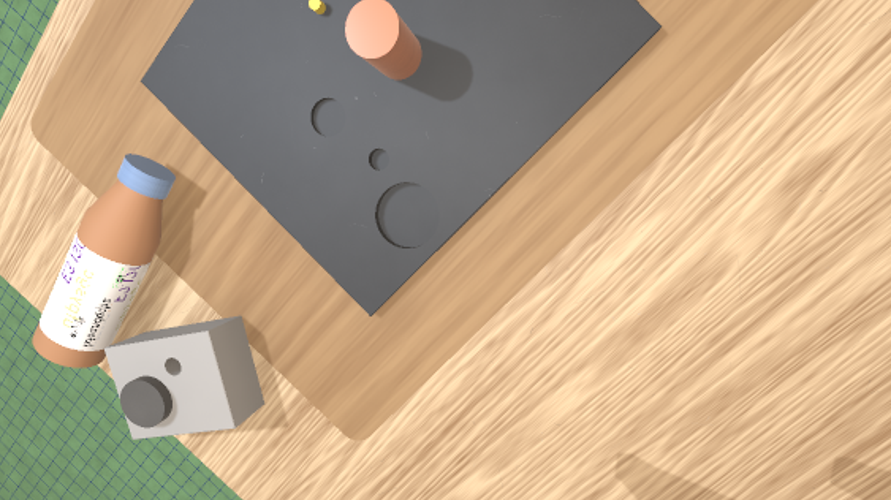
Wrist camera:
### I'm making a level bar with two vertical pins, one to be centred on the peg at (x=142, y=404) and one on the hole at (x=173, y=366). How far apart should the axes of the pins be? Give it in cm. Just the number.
3

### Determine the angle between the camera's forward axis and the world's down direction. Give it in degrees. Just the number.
11

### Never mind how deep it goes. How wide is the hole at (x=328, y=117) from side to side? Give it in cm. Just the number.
2

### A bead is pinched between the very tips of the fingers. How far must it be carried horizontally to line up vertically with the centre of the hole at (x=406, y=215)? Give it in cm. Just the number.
7

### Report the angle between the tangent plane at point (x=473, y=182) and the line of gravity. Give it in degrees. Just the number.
90

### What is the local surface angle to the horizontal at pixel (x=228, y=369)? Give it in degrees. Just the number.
90

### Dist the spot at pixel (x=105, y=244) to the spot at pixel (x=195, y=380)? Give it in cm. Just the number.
10

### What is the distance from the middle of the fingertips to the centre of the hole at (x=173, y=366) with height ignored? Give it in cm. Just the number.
19

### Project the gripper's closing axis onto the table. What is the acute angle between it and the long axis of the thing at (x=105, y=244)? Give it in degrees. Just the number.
57

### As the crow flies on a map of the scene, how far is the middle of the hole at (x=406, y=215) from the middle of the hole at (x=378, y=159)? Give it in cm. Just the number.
4

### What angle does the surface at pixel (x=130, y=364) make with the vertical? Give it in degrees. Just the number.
90

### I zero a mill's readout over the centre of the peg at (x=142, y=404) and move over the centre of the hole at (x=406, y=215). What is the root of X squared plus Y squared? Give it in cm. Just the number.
20

